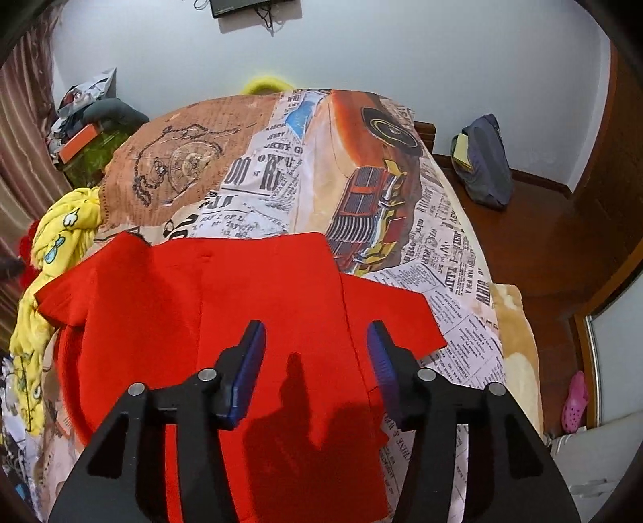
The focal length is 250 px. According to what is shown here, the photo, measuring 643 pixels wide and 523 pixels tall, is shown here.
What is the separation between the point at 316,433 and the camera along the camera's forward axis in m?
0.118

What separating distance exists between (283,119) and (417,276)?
0.368m

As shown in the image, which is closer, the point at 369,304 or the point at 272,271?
the point at 369,304

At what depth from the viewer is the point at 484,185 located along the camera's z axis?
960 mm

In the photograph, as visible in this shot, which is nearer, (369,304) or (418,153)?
(369,304)

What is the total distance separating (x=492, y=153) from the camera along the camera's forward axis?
88.9 cm

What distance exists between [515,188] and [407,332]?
5.275 ft

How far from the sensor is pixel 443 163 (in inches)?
47.60

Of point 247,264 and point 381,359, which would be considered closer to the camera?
point 381,359

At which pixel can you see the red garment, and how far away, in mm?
(249, 302), 189 mm

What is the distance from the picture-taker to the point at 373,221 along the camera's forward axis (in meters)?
0.322

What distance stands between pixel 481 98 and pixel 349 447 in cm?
149.3

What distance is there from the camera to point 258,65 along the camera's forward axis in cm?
92.5

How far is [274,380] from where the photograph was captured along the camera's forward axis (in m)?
0.143

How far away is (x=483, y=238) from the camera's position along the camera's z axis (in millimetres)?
922

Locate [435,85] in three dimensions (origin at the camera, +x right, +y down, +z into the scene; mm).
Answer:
(606, -898, 880)

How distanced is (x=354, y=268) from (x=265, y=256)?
9.3cm

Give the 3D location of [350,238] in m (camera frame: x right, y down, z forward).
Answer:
(0.044, -0.034, 0.301)
